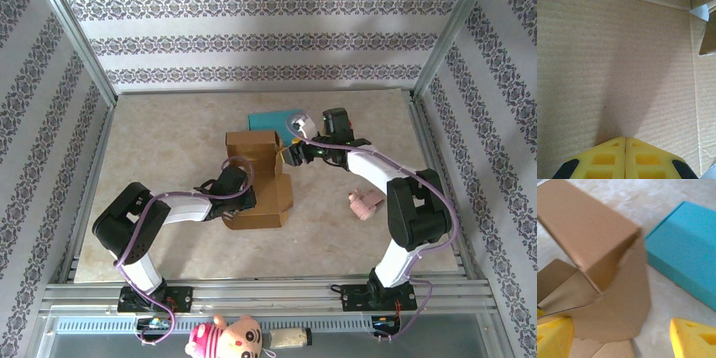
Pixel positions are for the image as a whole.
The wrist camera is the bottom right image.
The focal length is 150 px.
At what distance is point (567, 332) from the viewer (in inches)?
3.21

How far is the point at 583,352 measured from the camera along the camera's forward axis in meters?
0.21

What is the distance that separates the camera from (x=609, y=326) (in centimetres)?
13.3

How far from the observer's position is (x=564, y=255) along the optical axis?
0.31m

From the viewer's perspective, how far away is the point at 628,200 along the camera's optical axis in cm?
36.0

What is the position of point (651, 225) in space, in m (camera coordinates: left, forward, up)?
(-0.052, 0.303, 0.087)

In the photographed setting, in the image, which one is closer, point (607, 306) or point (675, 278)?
point (607, 306)

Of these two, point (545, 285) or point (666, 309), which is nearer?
point (666, 309)

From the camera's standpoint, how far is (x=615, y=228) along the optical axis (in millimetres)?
106

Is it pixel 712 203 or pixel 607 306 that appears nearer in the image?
pixel 607 306

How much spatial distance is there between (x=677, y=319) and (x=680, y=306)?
5.52 inches

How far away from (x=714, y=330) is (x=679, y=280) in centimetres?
15.3

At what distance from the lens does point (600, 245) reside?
0.10 m

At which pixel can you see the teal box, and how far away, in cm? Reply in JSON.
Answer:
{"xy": [695, 253], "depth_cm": 21.8}

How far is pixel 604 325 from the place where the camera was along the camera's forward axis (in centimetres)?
12.8

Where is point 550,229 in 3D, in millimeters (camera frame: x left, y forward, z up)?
(62, 118, 32)

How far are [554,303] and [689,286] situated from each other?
23.0 cm

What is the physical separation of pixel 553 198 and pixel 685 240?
18.9 cm
